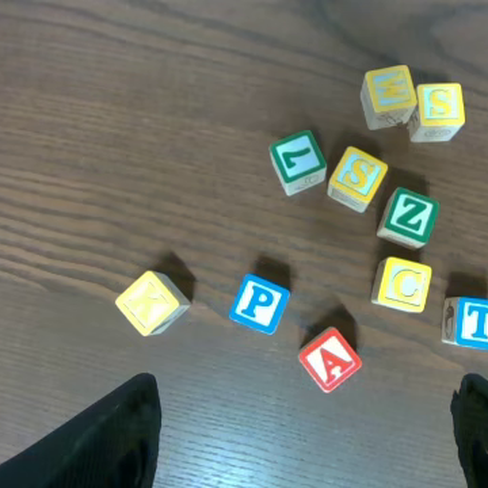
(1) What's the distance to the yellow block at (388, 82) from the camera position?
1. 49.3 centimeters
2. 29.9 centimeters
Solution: 2
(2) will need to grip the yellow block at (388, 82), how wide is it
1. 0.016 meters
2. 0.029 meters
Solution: 2
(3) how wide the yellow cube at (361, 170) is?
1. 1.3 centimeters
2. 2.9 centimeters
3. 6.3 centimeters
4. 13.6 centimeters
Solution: 2
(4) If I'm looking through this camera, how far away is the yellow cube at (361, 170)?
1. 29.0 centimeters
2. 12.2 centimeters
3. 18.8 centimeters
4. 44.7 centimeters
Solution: 1
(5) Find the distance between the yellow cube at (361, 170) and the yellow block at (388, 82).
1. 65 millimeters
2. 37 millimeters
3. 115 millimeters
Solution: 1
